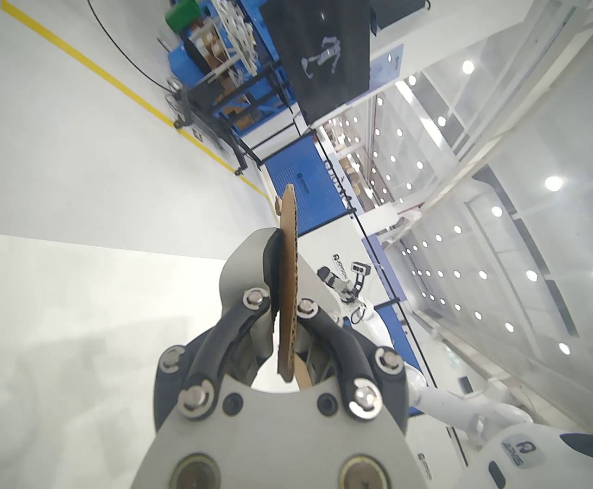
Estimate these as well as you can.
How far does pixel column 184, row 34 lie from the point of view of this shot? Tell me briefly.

About 9.6 feet.

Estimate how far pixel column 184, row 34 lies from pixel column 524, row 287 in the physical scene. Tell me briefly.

Around 23.5 feet, point to point.

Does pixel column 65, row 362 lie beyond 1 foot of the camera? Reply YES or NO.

NO.

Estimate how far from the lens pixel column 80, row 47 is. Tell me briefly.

Estimated at 3.9 feet.

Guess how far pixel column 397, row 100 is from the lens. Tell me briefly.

I'd say 14.0 feet.

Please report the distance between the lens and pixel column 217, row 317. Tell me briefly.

1.5 feet, roughly.

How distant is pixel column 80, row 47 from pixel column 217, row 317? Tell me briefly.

Roughly 6.3 feet.

